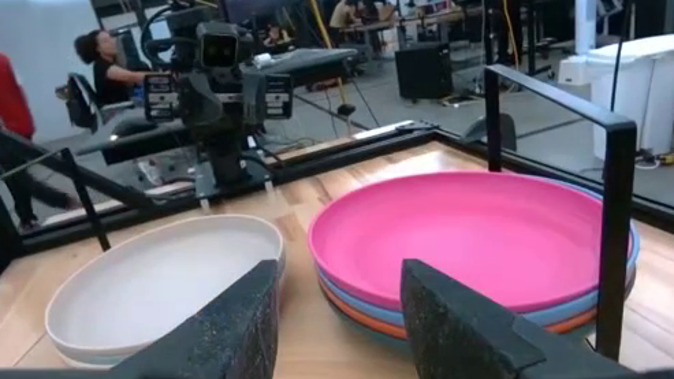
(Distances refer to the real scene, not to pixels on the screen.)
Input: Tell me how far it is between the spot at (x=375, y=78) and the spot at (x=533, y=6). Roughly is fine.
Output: 1.5 metres
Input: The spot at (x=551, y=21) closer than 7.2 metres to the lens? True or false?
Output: True
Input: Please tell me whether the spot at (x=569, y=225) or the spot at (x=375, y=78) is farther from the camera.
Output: The spot at (x=375, y=78)
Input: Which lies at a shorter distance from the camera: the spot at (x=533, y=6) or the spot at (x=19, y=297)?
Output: The spot at (x=19, y=297)
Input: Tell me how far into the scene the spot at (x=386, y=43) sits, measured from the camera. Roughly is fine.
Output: 4.3 metres
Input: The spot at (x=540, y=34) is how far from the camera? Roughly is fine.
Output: 4.0 metres
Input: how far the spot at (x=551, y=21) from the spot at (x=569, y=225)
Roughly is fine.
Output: 4.3 metres
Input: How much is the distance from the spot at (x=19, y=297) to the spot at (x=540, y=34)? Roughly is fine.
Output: 4.4 metres
